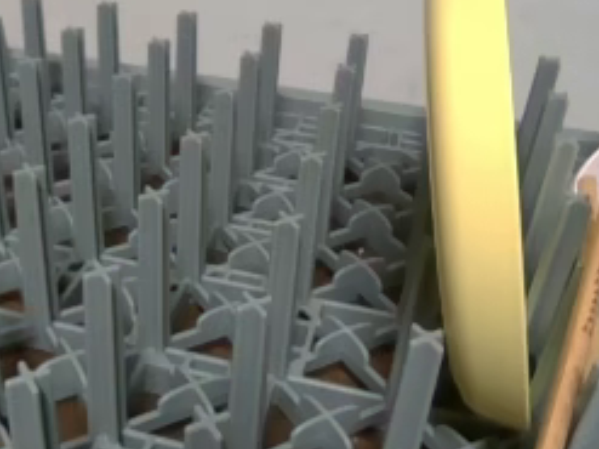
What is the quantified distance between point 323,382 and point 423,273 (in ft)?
0.248

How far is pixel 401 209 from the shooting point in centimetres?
46.3

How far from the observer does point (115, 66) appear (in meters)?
0.517

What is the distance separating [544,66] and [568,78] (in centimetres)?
4.4

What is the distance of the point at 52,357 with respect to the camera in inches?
13.36

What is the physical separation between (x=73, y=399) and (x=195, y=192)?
109mm

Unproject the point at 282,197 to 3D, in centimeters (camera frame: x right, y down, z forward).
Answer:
(-1.1, -1.5, 45.5)

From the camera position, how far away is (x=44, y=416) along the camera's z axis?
217 millimetres

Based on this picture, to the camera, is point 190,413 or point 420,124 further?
point 420,124

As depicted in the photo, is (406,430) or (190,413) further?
(190,413)

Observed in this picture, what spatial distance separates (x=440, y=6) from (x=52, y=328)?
217mm

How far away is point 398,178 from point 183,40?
161mm

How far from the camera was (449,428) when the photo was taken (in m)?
0.316

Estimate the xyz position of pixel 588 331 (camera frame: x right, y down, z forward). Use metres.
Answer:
(0.088, 0.033, 0.258)

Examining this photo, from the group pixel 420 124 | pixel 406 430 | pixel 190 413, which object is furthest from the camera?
pixel 420 124

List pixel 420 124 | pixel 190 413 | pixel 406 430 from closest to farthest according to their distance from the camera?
pixel 406 430 < pixel 190 413 < pixel 420 124

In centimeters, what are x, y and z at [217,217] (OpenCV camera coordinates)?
(-4.6, -0.4, 42.7)

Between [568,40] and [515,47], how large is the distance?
0.113ft

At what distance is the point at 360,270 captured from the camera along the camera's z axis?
39.6cm

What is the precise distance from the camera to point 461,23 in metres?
0.222

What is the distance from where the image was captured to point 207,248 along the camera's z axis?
414 millimetres

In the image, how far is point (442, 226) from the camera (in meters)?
0.227
